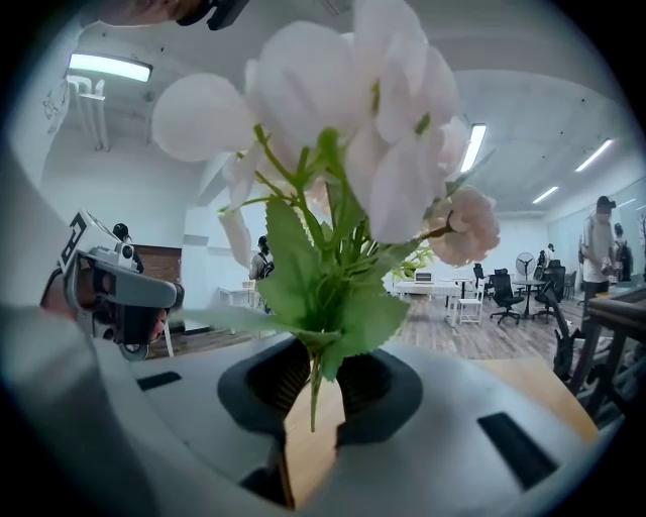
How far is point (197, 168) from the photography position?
6.362 ft

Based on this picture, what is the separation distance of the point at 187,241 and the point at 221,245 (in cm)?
64.4

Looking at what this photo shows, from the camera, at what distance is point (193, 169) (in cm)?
189.6

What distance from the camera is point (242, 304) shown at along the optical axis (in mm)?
2680

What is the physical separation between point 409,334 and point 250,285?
2863mm

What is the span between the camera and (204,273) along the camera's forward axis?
2205 mm

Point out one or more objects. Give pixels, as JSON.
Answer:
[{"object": "thin green stems", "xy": [315, 389]}, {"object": "leaves", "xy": [332, 302]}]

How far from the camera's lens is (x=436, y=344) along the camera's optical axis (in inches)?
65.18

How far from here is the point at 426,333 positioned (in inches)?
80.38

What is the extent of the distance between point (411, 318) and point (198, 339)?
3923 mm

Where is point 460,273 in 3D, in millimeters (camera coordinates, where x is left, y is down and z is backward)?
(-4380, 525, -3865)

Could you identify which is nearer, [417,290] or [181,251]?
[181,251]

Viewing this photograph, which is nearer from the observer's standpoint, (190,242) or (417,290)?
(190,242)

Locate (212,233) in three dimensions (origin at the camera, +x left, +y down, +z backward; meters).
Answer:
(1.967, -0.408, -2.352)

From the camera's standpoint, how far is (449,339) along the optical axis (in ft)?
5.553

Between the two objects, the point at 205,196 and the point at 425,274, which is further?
the point at 425,274

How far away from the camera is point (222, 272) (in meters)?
2.507

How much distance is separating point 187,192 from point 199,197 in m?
0.574
